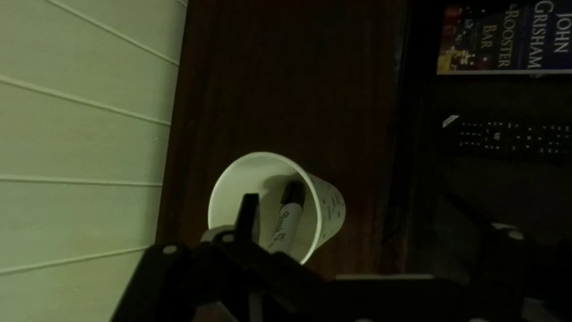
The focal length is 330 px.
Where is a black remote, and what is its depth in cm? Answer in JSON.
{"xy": [505, 140], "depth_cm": 45.8}
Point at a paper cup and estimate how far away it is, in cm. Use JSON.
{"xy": [259, 175], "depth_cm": 27.8}
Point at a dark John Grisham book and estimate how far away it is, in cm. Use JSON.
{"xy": [505, 38], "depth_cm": 46.6}
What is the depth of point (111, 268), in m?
0.400
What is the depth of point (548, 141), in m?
0.438
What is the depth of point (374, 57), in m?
0.322
